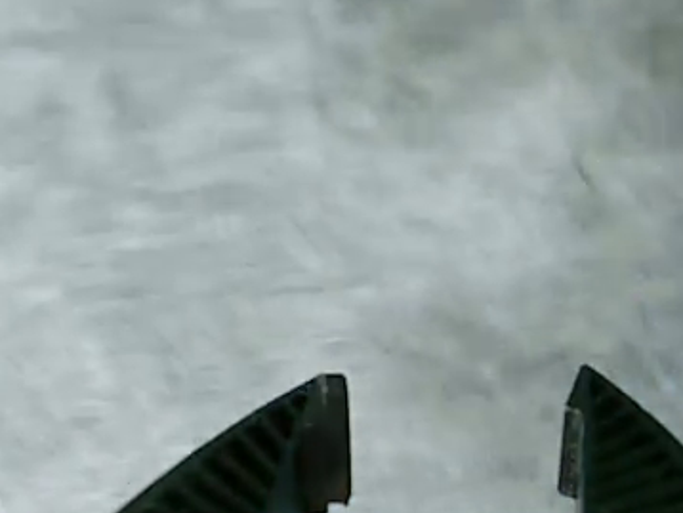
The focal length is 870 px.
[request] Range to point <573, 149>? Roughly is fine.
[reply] ~0.15 m.
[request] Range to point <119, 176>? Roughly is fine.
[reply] ~0.15 m.
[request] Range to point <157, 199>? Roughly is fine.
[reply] ~0.16 m.
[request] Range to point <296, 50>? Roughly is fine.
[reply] ~0.14 m.
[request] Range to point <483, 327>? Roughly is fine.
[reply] ~0.17 m.
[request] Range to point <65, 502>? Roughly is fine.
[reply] ~0.19 m.
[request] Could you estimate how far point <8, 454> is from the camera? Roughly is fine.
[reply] ~0.18 m.
